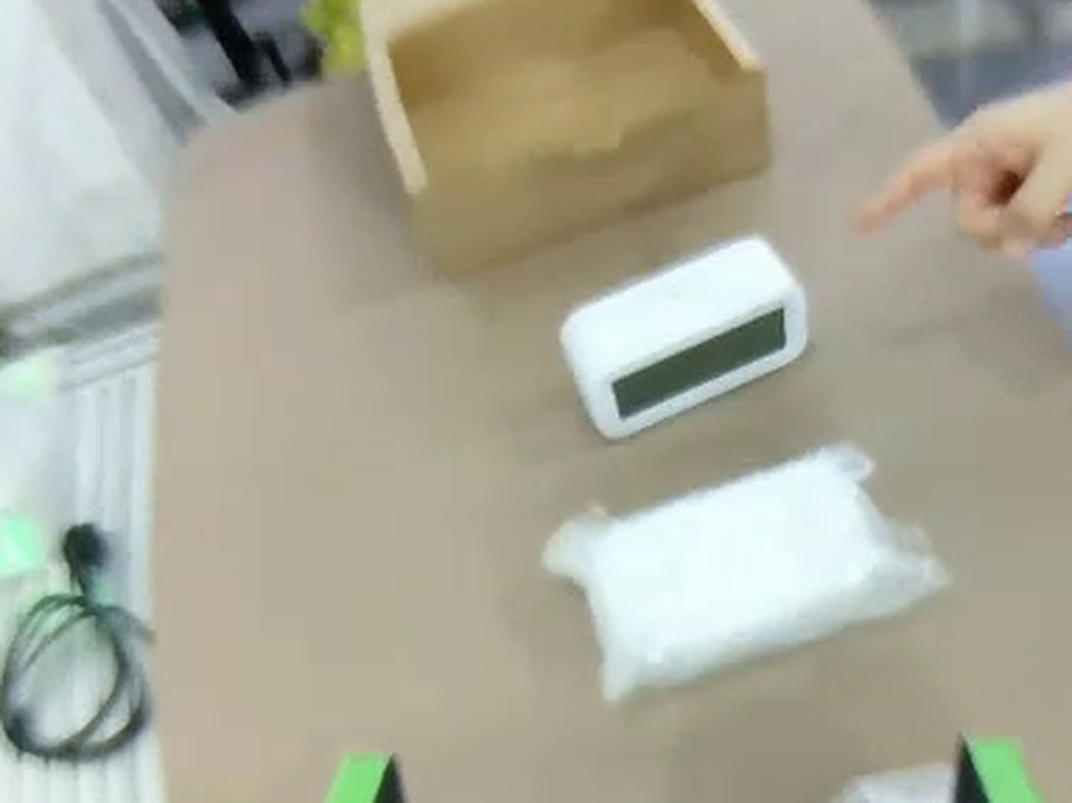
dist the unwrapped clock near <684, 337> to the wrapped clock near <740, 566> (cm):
13
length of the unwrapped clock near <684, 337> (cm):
14
